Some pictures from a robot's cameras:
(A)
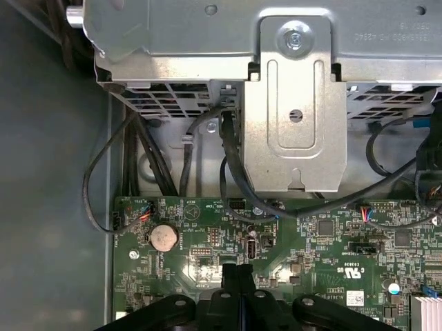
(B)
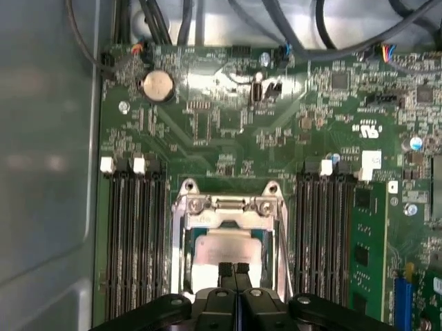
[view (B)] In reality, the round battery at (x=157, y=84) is 2.1 centimeters wide.
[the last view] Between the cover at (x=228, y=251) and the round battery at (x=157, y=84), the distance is 11.8 centimeters.
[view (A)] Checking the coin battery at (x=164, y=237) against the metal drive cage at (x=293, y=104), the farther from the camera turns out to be the coin battery.
